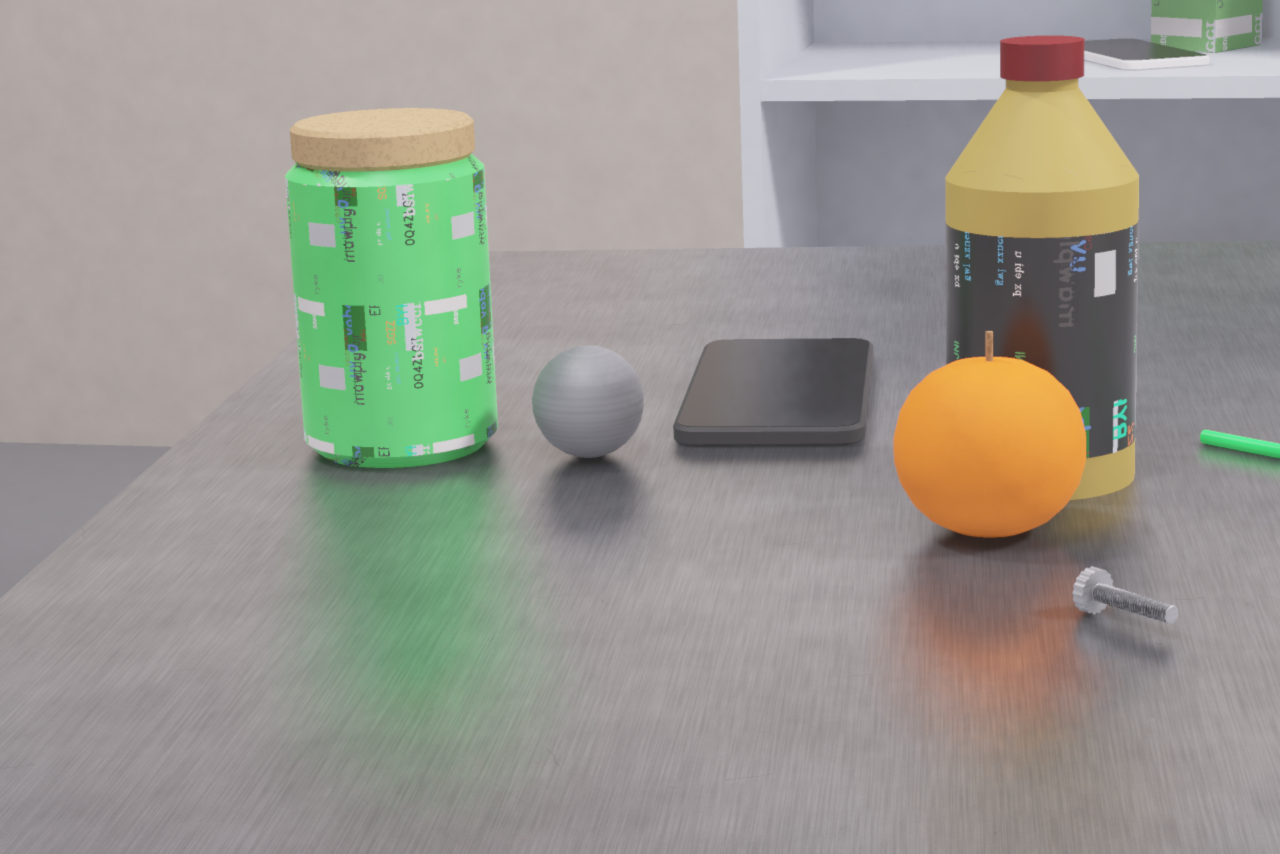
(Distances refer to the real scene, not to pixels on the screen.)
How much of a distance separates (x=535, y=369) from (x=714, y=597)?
1.105 ft

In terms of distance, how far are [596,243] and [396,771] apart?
3.706 m

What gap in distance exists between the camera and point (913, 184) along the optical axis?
2.264 m

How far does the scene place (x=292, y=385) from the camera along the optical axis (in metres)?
1.108

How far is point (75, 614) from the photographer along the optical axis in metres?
0.809

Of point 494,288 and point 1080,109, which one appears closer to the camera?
point 1080,109

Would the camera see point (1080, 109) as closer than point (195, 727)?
No

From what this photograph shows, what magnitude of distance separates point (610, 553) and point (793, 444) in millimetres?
148

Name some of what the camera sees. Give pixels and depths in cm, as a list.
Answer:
- phone [778,393]: 102.7 cm
- bottle [1050,248]: 86.8 cm

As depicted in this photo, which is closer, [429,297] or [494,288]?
[429,297]

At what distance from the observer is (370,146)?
933mm

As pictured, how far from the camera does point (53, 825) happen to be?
2.110 ft

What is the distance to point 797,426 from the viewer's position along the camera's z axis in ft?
3.198

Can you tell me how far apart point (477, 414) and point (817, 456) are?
13.5 cm

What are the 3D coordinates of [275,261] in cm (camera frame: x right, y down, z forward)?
(-66.5, -30.2, 450.0)

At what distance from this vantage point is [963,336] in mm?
895

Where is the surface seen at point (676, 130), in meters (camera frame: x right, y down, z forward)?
(0.063, -0.513, 4.267)

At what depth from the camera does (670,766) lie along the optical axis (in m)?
0.666
